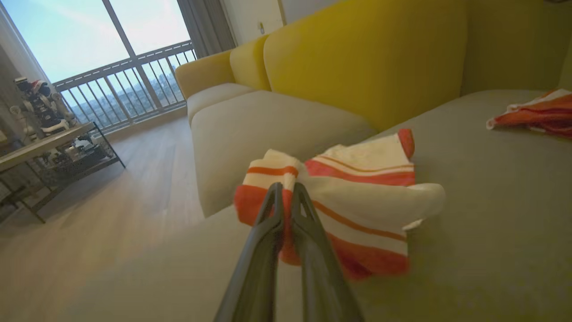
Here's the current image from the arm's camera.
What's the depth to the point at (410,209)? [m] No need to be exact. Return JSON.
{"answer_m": 0.14}
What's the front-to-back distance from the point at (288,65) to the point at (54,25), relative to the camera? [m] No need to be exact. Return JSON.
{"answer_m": 1.25}
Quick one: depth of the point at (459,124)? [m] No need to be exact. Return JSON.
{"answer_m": 0.41}
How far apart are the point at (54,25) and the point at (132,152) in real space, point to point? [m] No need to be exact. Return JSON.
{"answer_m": 1.90}
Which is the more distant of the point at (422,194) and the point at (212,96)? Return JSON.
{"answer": "point at (212,96)"}
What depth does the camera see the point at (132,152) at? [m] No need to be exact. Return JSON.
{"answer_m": 2.18}
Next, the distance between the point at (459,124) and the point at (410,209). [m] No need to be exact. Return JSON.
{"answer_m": 0.38}
